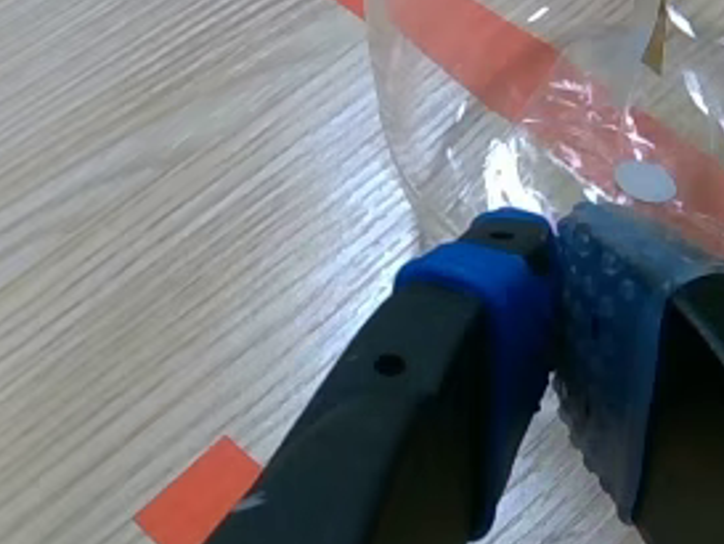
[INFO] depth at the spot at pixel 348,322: 190 millimeters
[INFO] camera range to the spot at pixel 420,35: 145 millimeters
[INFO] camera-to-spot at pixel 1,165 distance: 229 millimeters
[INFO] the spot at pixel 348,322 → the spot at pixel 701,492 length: 100 millimeters
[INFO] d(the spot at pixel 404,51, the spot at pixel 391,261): 56 millimeters
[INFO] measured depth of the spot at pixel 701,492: 98 millimeters
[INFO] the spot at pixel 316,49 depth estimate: 232 millimeters
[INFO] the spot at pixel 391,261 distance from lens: 196 millimeters
